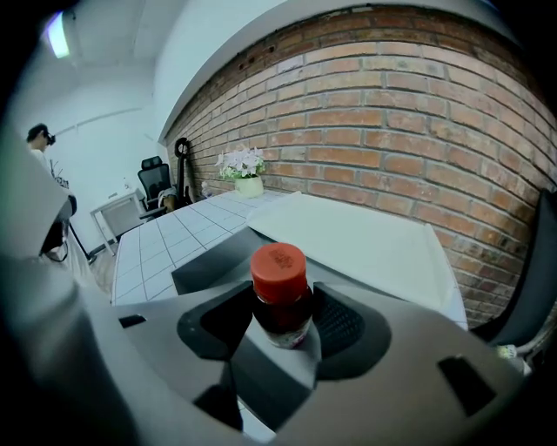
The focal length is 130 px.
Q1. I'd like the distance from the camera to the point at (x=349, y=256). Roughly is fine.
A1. About 12 centimeters

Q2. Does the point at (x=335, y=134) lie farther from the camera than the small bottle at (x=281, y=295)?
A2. Yes

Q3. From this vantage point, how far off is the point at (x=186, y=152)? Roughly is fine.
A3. About 106 centimeters

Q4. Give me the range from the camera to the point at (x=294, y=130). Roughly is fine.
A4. About 42 centimeters

